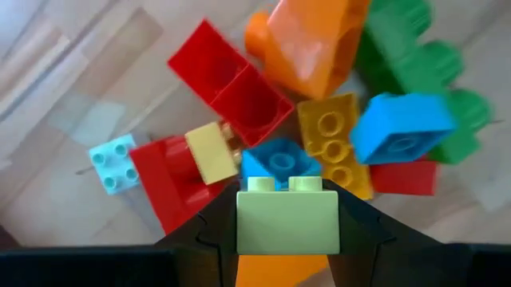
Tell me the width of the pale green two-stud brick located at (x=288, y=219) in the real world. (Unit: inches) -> roughly 0.7 in
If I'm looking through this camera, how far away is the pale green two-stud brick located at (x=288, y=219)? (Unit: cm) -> roughly 7.9 cm
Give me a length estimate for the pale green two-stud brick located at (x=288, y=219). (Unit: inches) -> roughly 1.2 in
